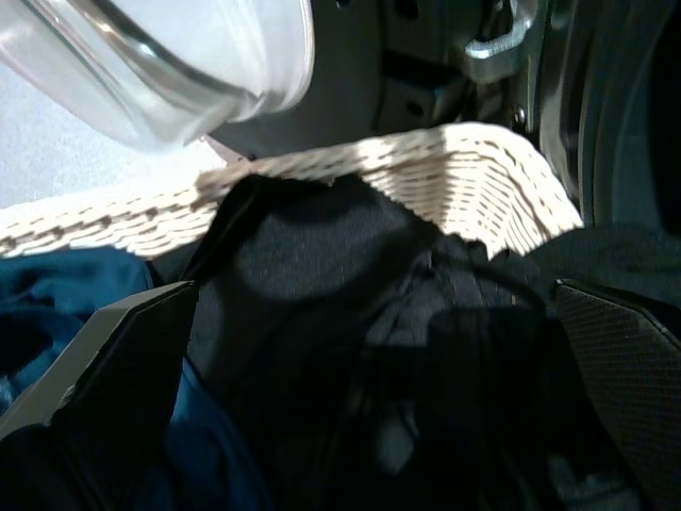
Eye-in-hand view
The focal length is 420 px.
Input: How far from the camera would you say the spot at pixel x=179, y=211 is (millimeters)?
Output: 185 millimeters
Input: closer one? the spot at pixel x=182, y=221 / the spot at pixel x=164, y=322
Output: the spot at pixel x=164, y=322
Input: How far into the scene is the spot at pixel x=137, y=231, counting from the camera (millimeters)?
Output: 187 millimeters
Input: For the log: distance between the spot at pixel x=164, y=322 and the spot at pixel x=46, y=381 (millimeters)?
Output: 26 millimeters
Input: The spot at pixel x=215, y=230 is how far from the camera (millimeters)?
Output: 176 millimeters
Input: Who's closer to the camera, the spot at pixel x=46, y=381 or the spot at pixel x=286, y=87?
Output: the spot at pixel x=46, y=381
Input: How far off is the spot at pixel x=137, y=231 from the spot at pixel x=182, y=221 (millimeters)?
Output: 20 millimeters
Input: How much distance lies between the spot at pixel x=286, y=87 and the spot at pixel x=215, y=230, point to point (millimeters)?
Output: 81 millimeters
